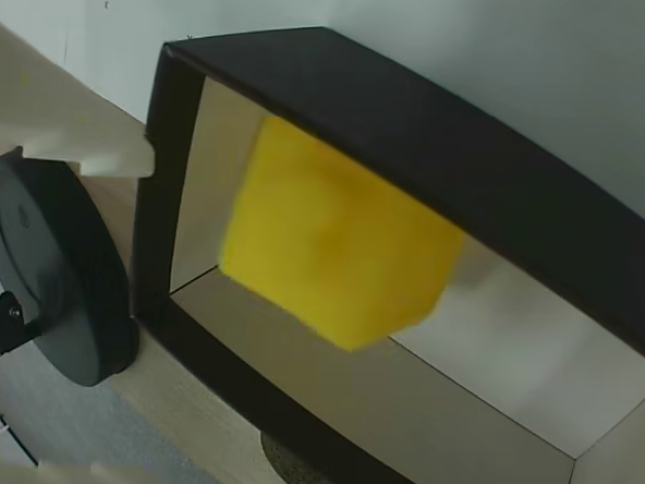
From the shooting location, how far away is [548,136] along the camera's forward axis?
0.117 metres

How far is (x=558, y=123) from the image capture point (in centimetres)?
11.5

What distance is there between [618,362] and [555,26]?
0.160 meters

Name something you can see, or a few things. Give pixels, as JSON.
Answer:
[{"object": "yellow square", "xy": [335, 240]}]

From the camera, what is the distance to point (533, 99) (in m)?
0.114

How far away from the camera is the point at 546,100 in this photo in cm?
11.3

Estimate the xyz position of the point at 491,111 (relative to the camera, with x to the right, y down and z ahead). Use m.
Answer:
(0.074, -0.057, 0.120)

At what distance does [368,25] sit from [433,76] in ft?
0.123

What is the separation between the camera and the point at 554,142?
0.117 meters

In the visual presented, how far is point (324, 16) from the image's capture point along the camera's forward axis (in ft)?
0.412

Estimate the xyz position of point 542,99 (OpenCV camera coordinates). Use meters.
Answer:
(0.090, -0.058, 0.113)

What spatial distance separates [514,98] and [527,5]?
0.033m

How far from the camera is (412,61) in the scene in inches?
4.80

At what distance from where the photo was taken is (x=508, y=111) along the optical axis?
11.8cm
